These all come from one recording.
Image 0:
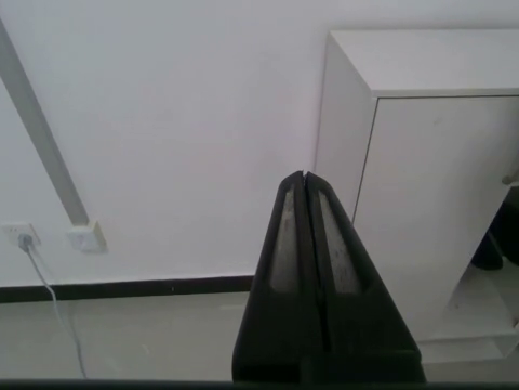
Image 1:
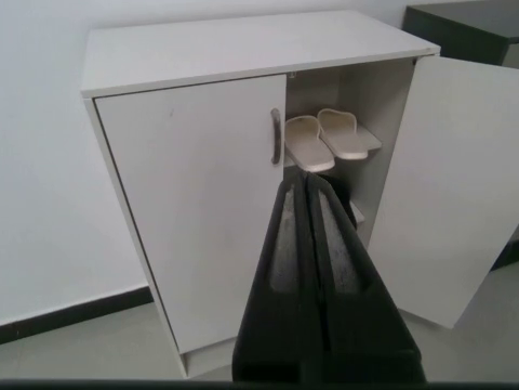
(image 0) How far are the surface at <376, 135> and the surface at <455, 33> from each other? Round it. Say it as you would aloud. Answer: thirty-four centimetres
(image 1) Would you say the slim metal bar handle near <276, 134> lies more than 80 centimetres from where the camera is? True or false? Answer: false
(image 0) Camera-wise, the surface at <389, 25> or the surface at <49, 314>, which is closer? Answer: the surface at <389, 25>
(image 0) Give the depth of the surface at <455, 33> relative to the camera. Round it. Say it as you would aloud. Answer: sixty-four centimetres
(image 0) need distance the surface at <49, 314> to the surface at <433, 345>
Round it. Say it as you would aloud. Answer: one hundred sixteen centimetres
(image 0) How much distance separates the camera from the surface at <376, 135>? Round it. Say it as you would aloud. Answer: forty-seven centimetres
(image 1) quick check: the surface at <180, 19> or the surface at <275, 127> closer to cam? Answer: the surface at <275, 127>
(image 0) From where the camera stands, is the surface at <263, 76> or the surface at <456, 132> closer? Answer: the surface at <456, 132>
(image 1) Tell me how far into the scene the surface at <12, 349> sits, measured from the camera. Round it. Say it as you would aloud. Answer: one hundred four centimetres
